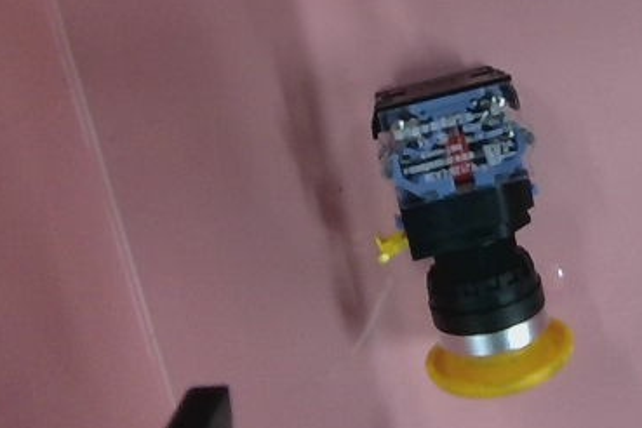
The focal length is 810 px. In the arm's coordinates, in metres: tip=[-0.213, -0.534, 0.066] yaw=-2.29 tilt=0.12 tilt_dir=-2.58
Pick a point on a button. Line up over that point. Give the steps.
Button: at (470, 218)
Going straight down, the gripper lands at: (446, 327)
Offset right in the picture: about 0.006 m
Offset up in the picture: about 0.028 m
Picture right, in the arm's axes = (cos(yaw), sin(yaw)) = (cos(-2.29), sin(-2.29)) = (-0.659, -0.752)
Picture up, in the arm's axes = (-sin(yaw), cos(yaw)) = (0.752, -0.659)
Move = offset right * picture right + offset up * picture up = 0.006 * (-0.659, -0.752) + 0.028 * (0.752, -0.659) = (0.017, -0.023) m
Target = tip + move = (-0.213, -0.534) + (0.017, -0.023) = (-0.196, -0.557) m
Distance to move = sqrt(0.017^2 + (-0.023)^2) = 0.029 m
Lined up before the move (within 0.02 m)? 0.029 >= 0.02, so no
